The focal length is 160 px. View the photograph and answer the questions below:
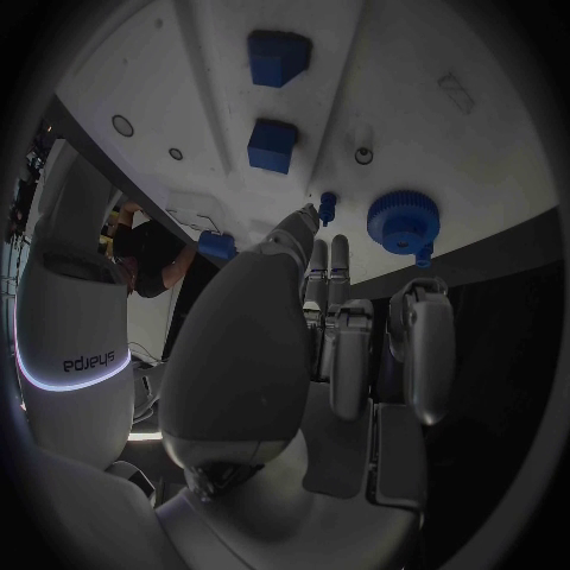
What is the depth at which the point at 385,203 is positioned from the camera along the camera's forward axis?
90 mm

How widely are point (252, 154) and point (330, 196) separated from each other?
0.210 feet

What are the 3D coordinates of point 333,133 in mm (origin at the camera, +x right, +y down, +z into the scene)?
(24, -64, 68)

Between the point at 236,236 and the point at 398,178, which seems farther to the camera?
the point at 236,236

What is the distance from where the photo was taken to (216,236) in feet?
0.81

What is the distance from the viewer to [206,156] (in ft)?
0.30

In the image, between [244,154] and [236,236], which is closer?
[244,154]

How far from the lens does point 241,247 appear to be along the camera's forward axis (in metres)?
0.29

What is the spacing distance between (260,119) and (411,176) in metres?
0.09

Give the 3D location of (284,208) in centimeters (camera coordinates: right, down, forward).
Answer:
(-0.2, -5.7, 14.2)

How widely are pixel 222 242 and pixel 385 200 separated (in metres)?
0.23

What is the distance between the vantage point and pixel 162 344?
1443mm

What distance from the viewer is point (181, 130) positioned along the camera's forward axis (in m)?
0.07

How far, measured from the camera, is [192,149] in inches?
3.39

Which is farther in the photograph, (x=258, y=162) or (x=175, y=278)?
(x=175, y=278)

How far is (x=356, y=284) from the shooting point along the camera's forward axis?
294mm

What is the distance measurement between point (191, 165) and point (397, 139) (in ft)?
0.46

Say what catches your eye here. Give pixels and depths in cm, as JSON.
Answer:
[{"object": "small blue peg", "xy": [327, 208], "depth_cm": 11.0}]
